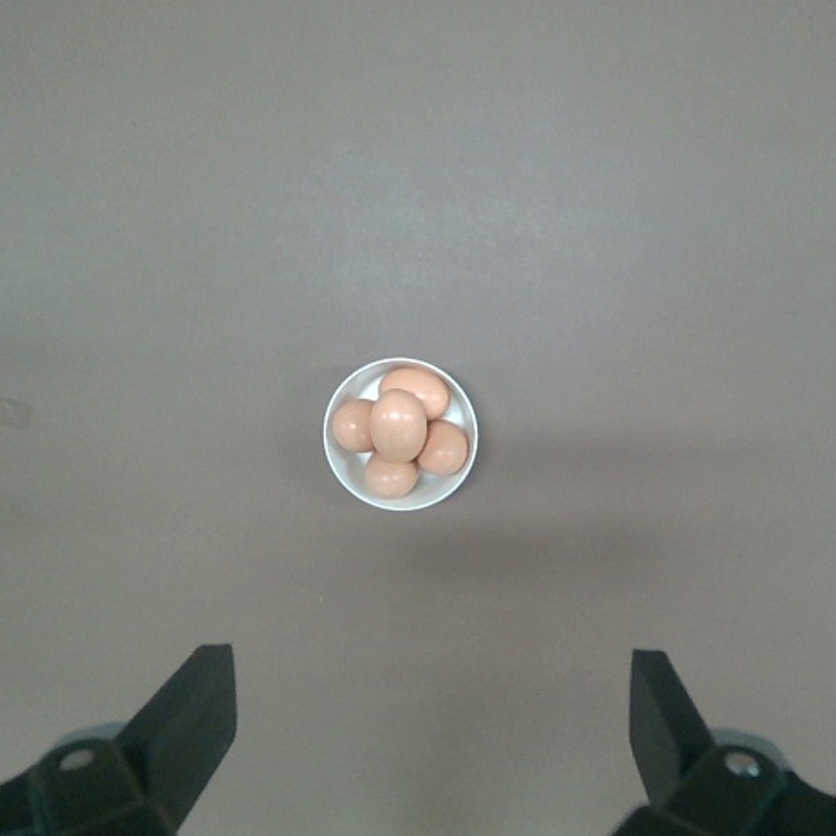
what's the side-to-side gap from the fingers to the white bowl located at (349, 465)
9.2 cm left

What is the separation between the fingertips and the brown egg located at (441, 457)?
35.4 cm

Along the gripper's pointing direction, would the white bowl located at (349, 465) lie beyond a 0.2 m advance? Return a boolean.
true

